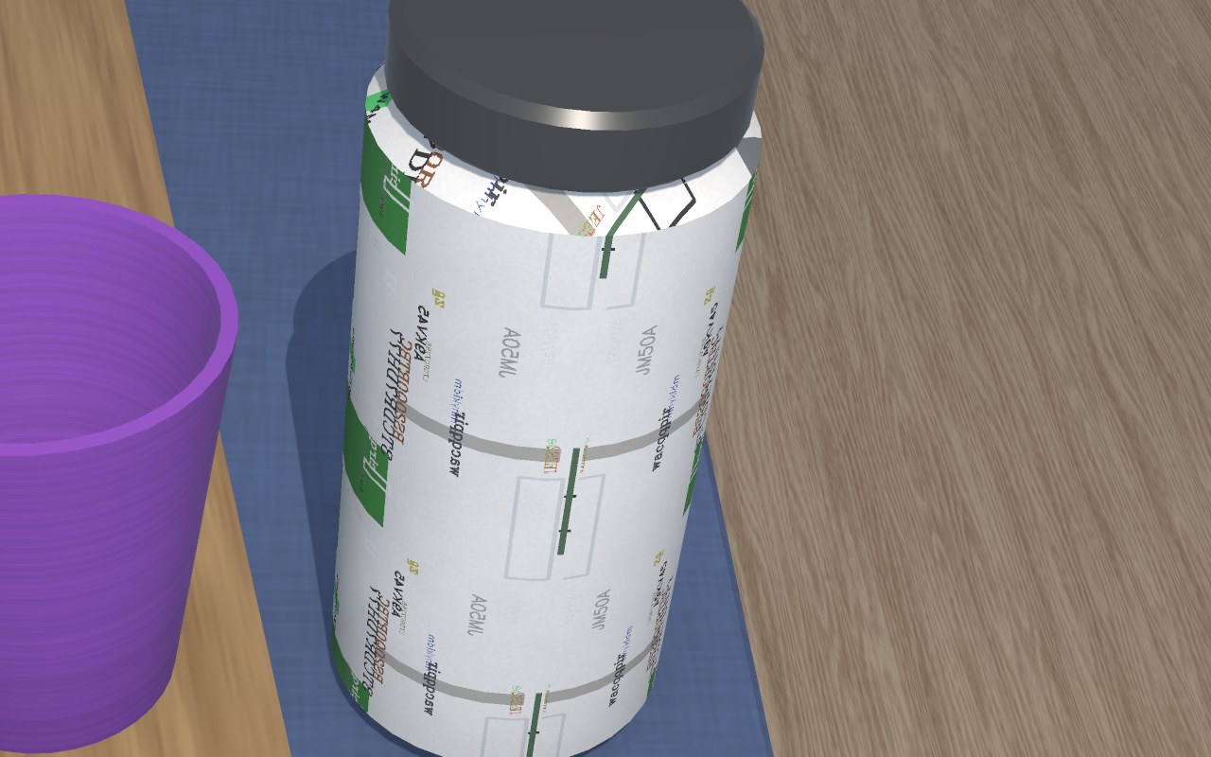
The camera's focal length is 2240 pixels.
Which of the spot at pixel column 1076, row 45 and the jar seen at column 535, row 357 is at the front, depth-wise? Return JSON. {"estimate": "jar seen at column 535, row 357"}
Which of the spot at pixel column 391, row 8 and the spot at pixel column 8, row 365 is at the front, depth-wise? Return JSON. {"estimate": "spot at pixel column 391, row 8"}
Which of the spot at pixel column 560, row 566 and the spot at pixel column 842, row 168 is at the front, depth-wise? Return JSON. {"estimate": "spot at pixel column 560, row 566"}
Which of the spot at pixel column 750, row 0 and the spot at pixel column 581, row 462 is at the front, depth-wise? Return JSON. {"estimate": "spot at pixel column 581, row 462"}
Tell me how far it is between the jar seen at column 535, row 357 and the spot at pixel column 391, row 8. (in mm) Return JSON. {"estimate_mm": 61}
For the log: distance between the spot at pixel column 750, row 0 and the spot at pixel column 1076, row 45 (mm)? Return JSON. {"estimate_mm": 363}
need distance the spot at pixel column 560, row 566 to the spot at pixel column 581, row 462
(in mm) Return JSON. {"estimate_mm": 25}
